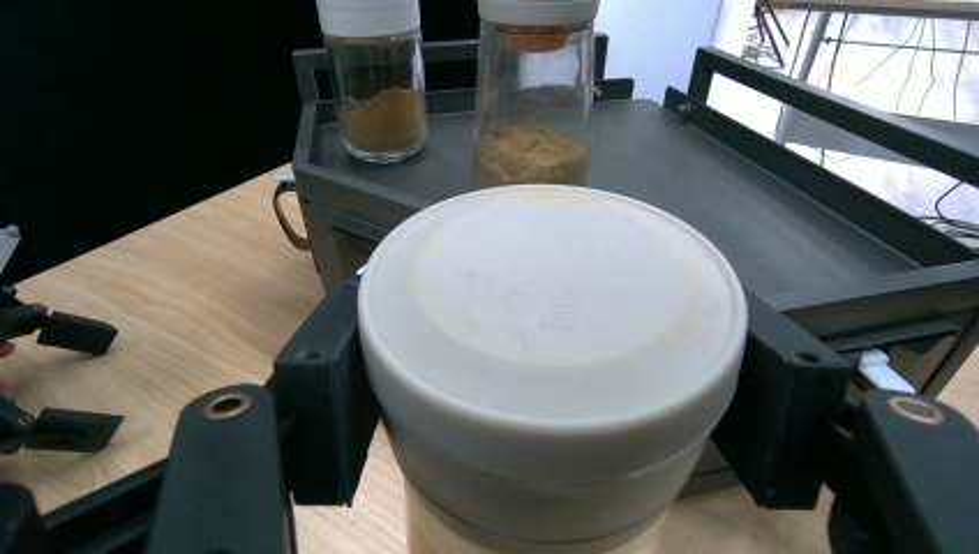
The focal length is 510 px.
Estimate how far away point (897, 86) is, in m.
2.204
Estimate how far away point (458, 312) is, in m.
0.071
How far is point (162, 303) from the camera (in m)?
0.389
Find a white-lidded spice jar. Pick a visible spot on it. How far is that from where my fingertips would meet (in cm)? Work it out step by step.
Where the fingertips would meet: pixel (529, 307), depth ≈ 11.2 cm
White-lidded spice jar: pixel (552, 347), depth ≈ 6.6 cm
Forward = object depth - fingertip depth = 6.6 - 11.2 = -4.6 cm
Right of the fingertips ≈ -0.1 cm
Down from the fingertips ≈ 0.3 cm
Total distance = √(forward² + right² + down²) = √((-4.6)² + (-0.1)² + 0.3²) = 4.6 cm
